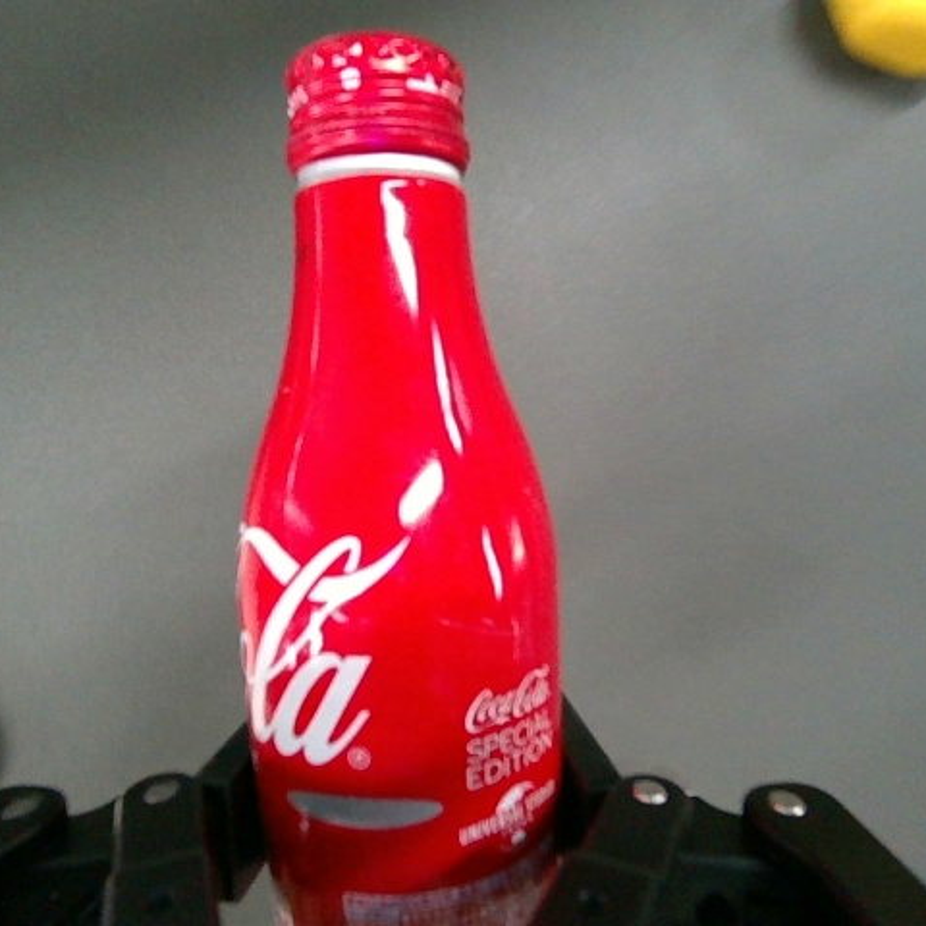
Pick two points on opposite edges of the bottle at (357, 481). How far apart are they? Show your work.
Physical size ~ 4.5 cm
Opposite edges: (249, 486), (536, 475)
Size in pixels = sqrt((536 - 249)**2 + (486 - 475)**2) = 287 px
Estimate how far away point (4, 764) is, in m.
0.30
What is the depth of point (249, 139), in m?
0.30
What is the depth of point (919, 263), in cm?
35.6
